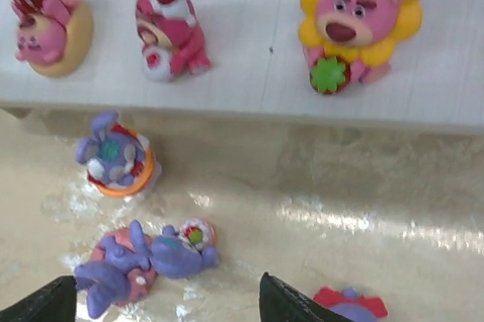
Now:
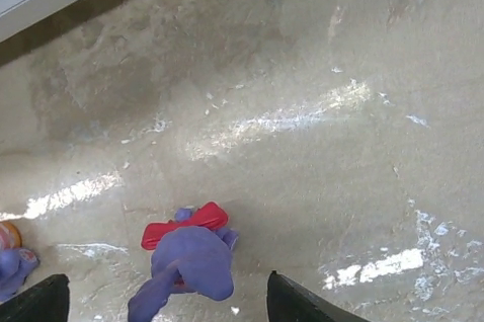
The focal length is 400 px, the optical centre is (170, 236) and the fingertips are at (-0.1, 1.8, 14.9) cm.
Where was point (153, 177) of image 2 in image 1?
[338, 255]
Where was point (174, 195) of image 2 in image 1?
[347, 275]
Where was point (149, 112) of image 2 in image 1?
[361, 210]
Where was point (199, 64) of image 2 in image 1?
[419, 199]
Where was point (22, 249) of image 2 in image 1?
[216, 250]
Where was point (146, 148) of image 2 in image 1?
[344, 233]
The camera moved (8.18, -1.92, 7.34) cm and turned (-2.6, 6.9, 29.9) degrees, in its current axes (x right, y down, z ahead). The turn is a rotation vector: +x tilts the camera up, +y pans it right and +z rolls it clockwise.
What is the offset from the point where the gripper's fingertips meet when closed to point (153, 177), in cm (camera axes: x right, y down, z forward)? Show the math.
Same point in image 1: (338, 255)
Lens distortion: small
Corrected for the turn = (338, 255) rotated by (2.6, -6.9, -29.9) degrees = (270, 166)
Disparity in x = 270 - 153 = 117 px
Pixels from centre = 270 - 170 = 100 px
Depth = (focal length · move right - pixels from centre · move ahead) / disparity = (400 · 8.18 - 100 · 7.34) / 117 = (3272 - 734) / 117 = 2538 / 117 = 21.7 cm
Right of the camera = (x - centre x) · depth / focal length = (153 - 170) · 21.7 / 400 = -0.9 cm
Down from the camera = (y - centre y) · depth / focal length = (177 - 236) · 21.7 / 400 = -3.2 cm
Offset = (right, down, depth) - fingertips = (-0.9, -3.2, 21.7) - (-0.1, 1.8, 14.9) = (-0.8, -5.0, 6.8) cm
Between the fingers? no
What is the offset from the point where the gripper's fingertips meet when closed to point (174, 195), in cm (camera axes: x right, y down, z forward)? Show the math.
Same point in image 1: (347, 275)
Lens distortion: small
Corrected for the turn = (347, 275) rotated by (2.6, -6.9, -29.9) degrees = (286, 179)
Disparity in x = 286 - 174 = 112 px
Pixels from centre = 286 - 170 = 116 px
Depth = (focal length · move right - pixels from centre · move ahead) / disparity = (400 · 8.18 - 116 · 7.34) / 112 = (3272 - 851.44) / 112 = 2420.56 / 112 = 21.6 cm
Right of the camera = (x - centre x) · depth / focal length = (174 - 170) · 21.6 / 400 = 0.2 cm
Down from the camera = (y - centre y) · depth / focal length = (195 - 236) · 21.6 / 400 = -2.2 cm
Offset = (right, down, depth) - fingertips = (0.2, -2.2, 21.6) - (-0.1, 1.8, 14.9) = (0.3, -4.0, 6.7) cm
Between the fingers? no
